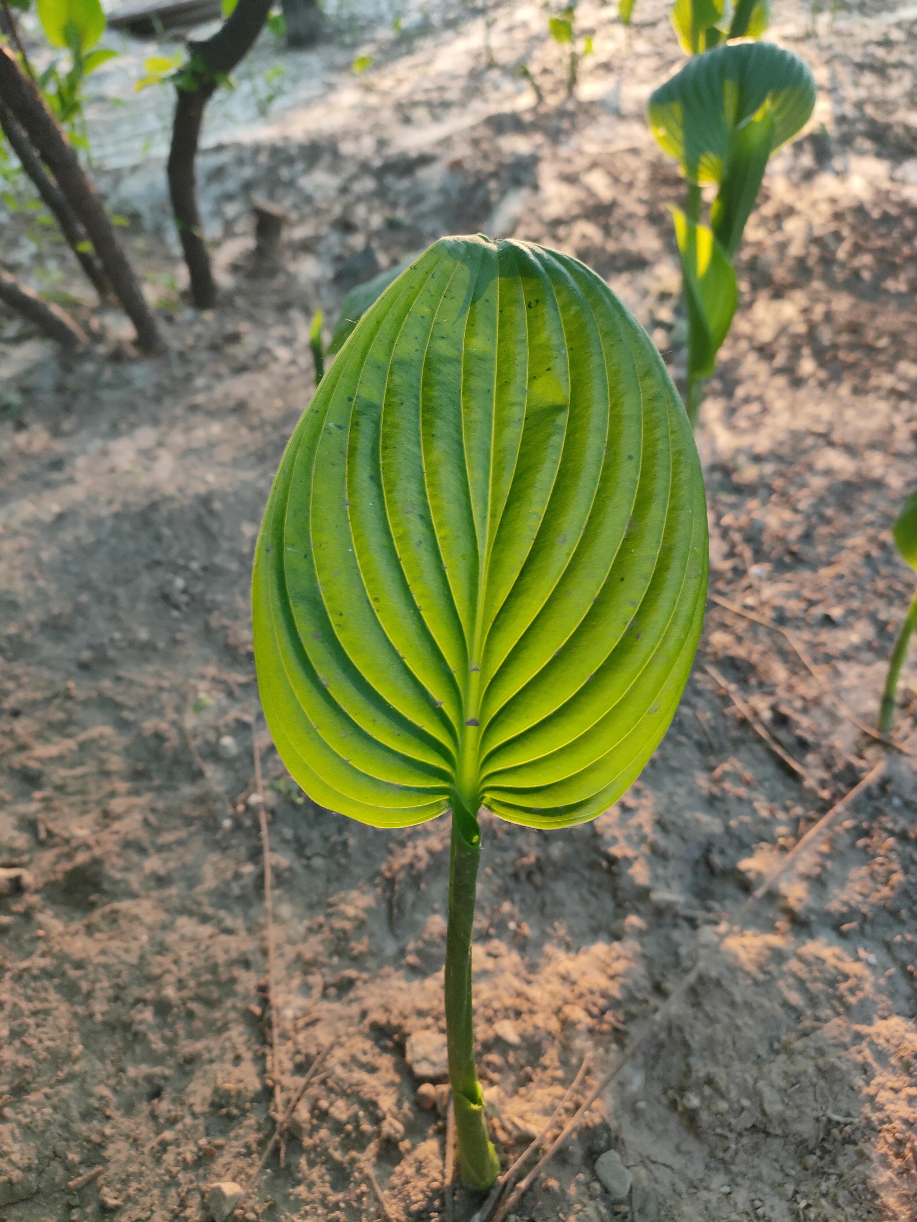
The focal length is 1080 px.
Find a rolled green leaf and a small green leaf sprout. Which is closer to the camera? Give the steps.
Rolled green leaf: pixel (703, 298), depth ≈ 55.3 cm
Small green leaf sprout: pixel (472, 581), depth ≈ 28.5 cm
Compare the depths: 28.5 < 55.3
Closer to the camera: small green leaf sprout
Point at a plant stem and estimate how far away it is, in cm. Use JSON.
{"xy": [460, 1004], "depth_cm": 32.5}
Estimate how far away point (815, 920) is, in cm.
45.7
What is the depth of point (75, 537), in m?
0.671
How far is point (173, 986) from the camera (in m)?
0.445
